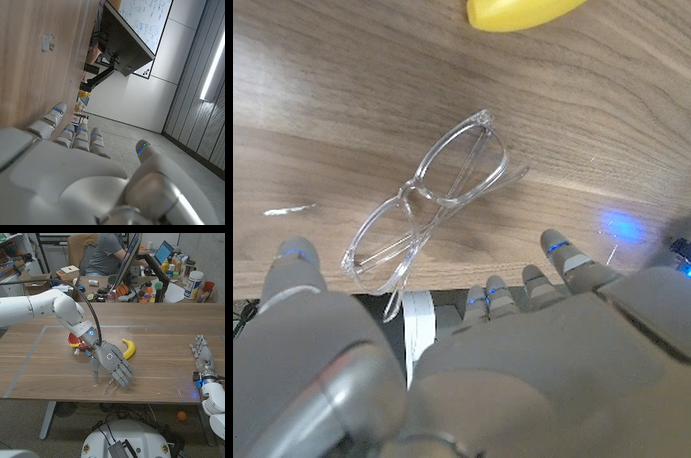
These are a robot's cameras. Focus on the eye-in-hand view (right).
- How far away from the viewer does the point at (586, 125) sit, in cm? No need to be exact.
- Estimated at 24cm.
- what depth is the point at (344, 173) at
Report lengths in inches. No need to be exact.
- Roughly 7in.
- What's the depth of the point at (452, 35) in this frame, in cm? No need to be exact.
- Its depth is about 16cm.
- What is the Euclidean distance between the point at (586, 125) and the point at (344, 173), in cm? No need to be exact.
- My estimate is 19cm.
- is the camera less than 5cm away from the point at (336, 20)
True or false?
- False.
